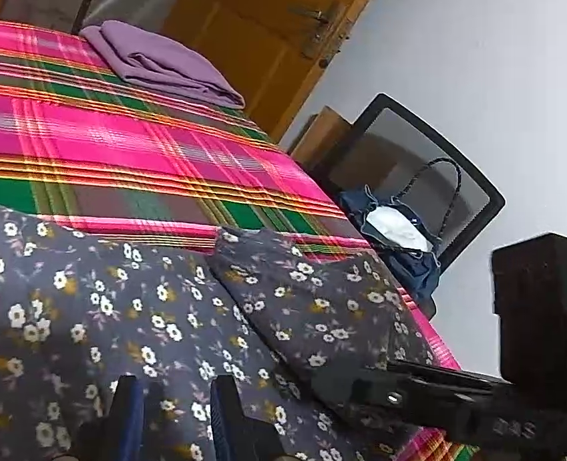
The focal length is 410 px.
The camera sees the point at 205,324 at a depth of 20.8 centimeters.
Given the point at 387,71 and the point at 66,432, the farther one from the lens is the point at 387,71.
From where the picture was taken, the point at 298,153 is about 134.2 centimeters away.
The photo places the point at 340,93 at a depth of 130.8 centimeters.
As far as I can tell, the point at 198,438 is 15.5 centimeters from the camera.
